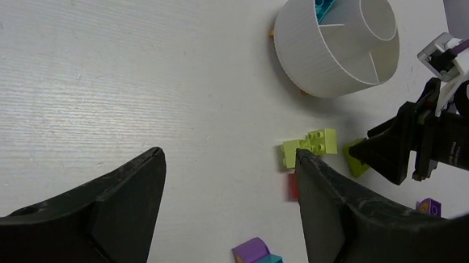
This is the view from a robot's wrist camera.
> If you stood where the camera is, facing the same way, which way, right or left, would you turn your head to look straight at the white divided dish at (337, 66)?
right
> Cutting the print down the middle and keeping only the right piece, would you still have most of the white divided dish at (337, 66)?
yes
